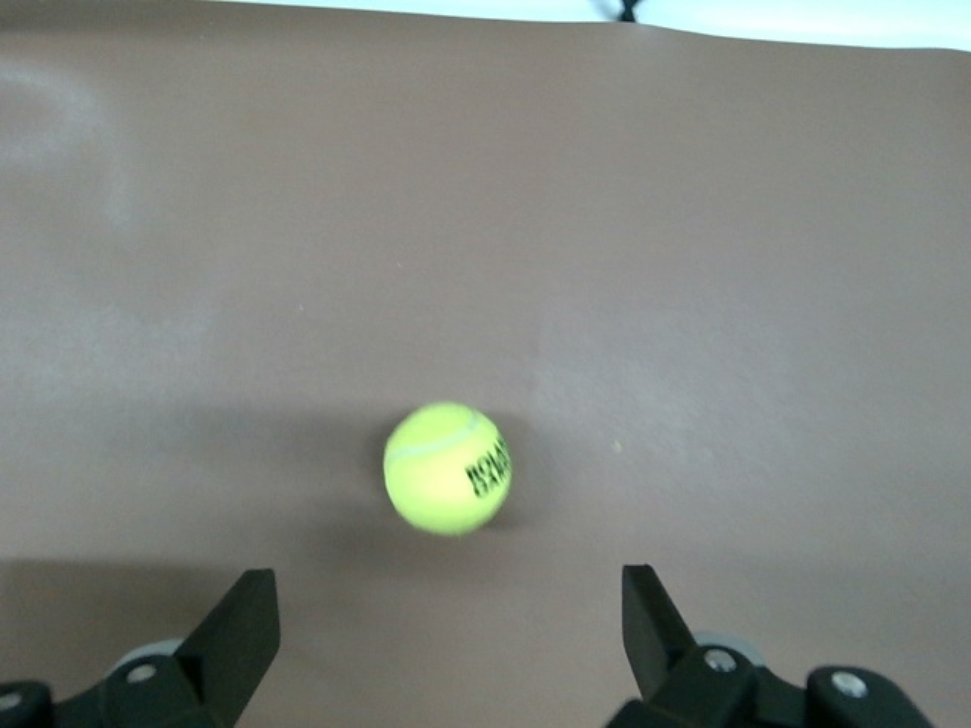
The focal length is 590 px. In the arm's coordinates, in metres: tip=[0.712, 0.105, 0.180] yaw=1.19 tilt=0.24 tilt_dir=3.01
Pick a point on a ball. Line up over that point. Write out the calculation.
Ball: pixel (448, 469)
Going straight down, the gripper lands at: (482, 515)
Offset right in the picture ≈ -0.016 m
Offset up in the picture ≈ 0.024 m
Picture right, in the arm's axes = (cos(yaw), sin(yaw)) = (cos(1.19), sin(1.19)) = (0.372, 0.928)
Picture up, in the arm's axes = (-sin(yaw), cos(yaw)) = (-0.928, 0.372)
Move = offset right × picture right + offset up × picture up = -0.016 × (0.372, 0.928) + 0.024 × (-0.928, 0.372) = (-0.028, -0.006) m
Target = tip + move = (0.712, 0.105) + (-0.028, -0.006) = (0.684, 0.099) m
Distance to move = √((-0.028)² + (-0.006)²) = 0.029 m
Lined up before the move (within 0.02 m)? 0.029 ≥ 0.02, so no
